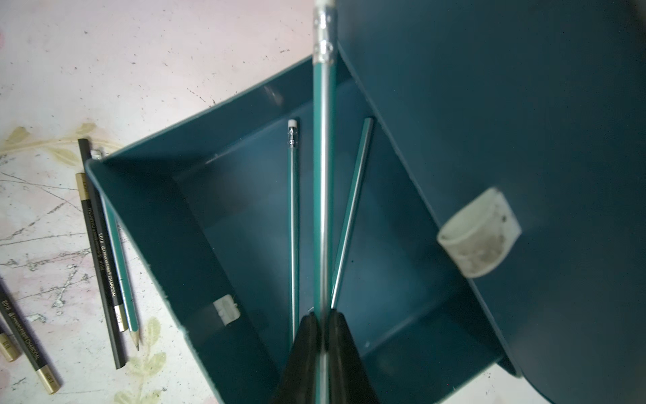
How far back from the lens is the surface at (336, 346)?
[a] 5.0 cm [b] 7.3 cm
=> [b]
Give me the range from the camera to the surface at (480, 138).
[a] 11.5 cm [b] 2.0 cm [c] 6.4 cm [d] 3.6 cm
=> [c]
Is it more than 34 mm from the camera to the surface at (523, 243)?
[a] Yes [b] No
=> [a]
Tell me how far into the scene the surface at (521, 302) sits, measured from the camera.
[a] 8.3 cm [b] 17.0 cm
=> [a]
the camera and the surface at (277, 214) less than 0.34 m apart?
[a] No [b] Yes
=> [b]
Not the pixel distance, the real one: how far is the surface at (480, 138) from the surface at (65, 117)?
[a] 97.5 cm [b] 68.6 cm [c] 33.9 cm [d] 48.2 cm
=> [c]
